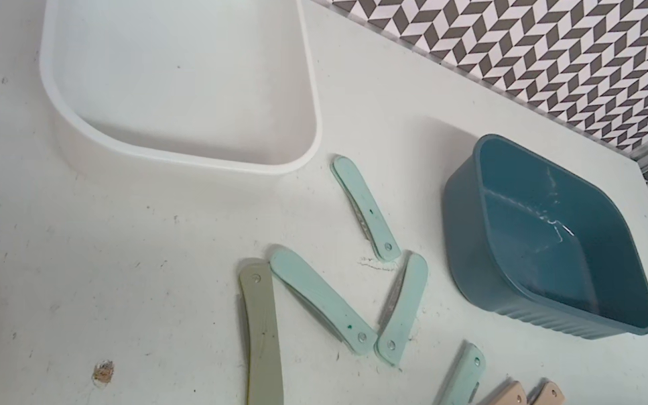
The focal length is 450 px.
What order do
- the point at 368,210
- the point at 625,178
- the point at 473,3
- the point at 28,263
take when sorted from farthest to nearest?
the point at 625,178 > the point at 473,3 > the point at 368,210 > the point at 28,263

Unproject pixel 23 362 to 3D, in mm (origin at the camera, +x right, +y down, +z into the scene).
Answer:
(-151, 76, 245)

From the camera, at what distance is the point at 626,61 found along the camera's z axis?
24.61 inches

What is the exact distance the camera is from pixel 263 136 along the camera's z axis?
0.38 metres

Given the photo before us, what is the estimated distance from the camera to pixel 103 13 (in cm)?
35.2

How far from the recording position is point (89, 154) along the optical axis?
262 millimetres

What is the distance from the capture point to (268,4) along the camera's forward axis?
40.6 centimetres

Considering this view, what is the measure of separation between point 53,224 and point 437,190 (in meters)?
0.34

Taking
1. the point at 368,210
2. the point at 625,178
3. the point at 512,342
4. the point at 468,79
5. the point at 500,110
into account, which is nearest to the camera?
the point at 368,210

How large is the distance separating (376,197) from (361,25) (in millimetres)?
251

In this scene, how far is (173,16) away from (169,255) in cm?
19.8

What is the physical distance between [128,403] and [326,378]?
124mm

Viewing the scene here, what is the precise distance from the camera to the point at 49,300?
0.857 feet

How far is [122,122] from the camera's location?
0.32m

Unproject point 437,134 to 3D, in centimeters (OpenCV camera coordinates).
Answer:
(13.5, -7.3, 50.6)

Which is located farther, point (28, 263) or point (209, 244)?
point (209, 244)

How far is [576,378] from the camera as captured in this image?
446mm

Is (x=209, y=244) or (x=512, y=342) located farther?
(x=512, y=342)

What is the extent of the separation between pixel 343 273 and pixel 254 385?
0.360 ft

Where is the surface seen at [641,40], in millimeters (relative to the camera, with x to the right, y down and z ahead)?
(452, -216, 593)

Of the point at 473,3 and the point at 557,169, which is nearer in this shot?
the point at 557,169

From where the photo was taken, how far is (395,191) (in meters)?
0.43

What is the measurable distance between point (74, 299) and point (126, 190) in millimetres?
69
